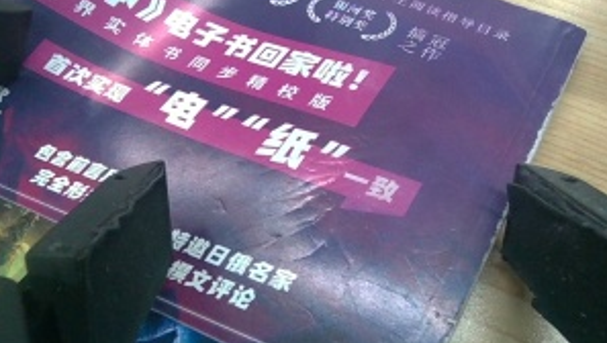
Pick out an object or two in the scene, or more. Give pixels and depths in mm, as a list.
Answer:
- magazine [276,121]: 117 mm

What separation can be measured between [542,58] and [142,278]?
11.5cm

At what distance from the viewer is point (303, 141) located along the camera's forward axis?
0.113 meters

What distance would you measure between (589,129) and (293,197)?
8.2 cm

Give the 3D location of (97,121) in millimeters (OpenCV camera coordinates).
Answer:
(-57, -14, 121)

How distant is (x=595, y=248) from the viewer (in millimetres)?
66

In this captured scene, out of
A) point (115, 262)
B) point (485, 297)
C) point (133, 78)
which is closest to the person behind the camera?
point (115, 262)

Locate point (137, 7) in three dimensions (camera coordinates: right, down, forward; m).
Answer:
(-0.052, -0.052, 0.138)

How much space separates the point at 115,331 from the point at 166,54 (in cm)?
9.0

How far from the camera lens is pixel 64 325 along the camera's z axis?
0.192 feet

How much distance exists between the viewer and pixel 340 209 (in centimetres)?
10.3

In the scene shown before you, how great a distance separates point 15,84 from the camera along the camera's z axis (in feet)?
0.423

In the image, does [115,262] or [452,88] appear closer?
[115,262]

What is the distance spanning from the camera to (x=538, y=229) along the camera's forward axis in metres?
0.078

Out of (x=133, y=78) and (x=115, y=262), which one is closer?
(x=115, y=262)

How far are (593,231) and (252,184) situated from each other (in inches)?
2.75

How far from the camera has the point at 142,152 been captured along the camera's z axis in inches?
4.52

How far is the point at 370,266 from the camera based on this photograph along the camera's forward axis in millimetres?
96
